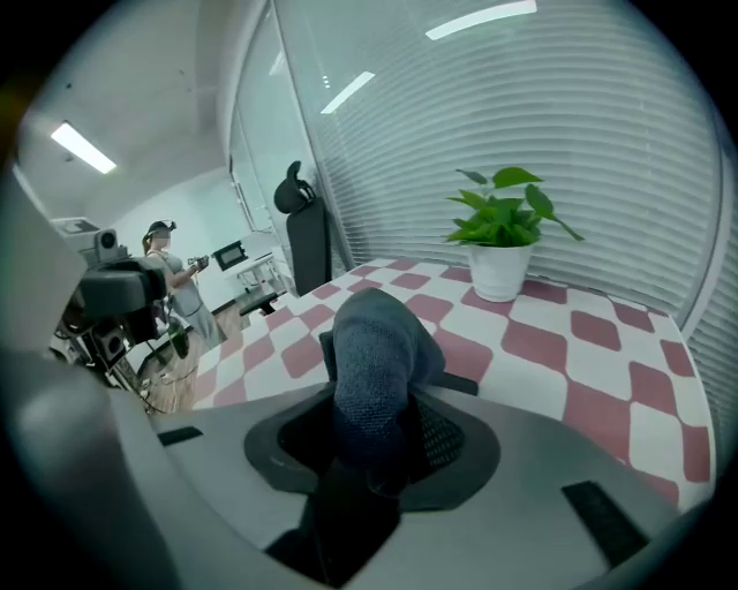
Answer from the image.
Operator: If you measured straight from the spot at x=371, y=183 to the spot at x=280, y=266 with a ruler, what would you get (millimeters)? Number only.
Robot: 1066
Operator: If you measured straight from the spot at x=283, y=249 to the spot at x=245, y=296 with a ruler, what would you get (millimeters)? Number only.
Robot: 2785
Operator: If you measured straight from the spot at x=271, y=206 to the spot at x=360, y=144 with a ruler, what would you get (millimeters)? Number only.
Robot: 1195
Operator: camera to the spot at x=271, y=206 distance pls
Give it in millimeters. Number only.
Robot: 1268
